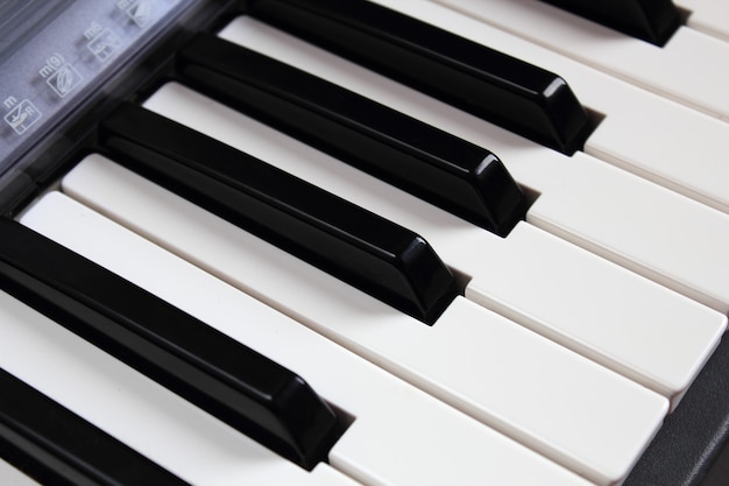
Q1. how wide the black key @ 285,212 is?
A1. 0.013 m

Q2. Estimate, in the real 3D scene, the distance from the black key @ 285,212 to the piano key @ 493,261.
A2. It's about 0.040 m.

